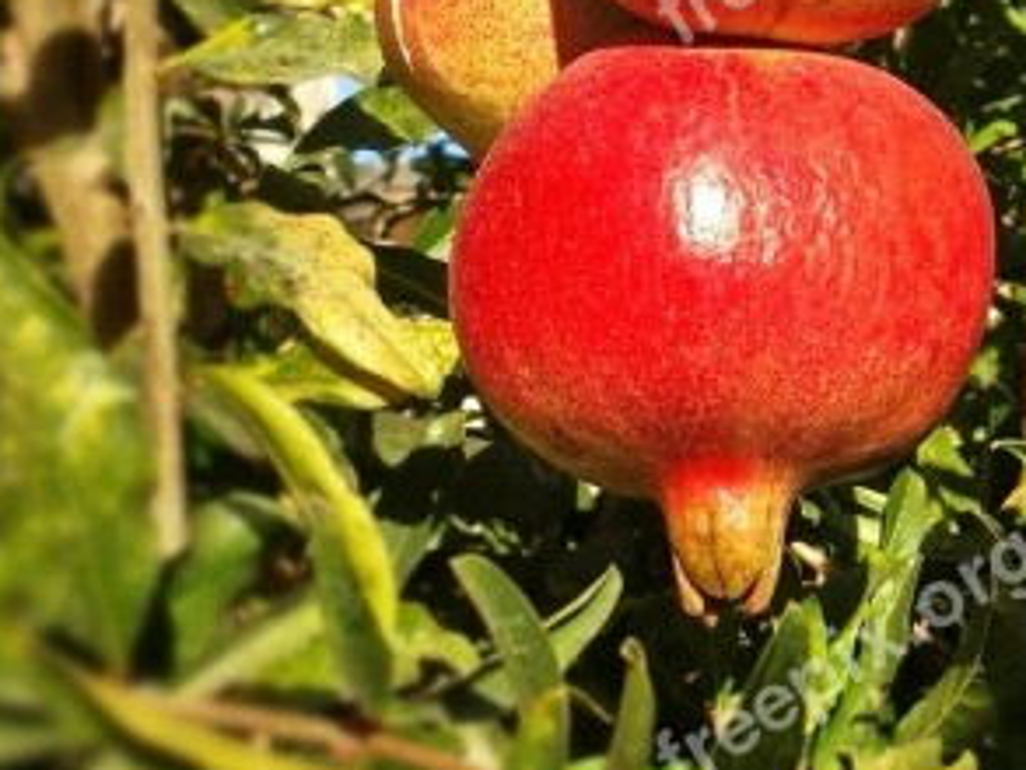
- Looking at the ripening pomegranate @ (723, 285), how wide is it? Tell me briefly.
- 92 mm wide.
- Judging from the image, how far is the green leaf @ (36, 414) from the ripening pomegranate @ (723, 285)? Tell me briefly.
- Roughly 133 mm in a straight line.
- camera to the thin twig @ (155, 218) distance pls
Tell me briefly.
- About 560 mm.
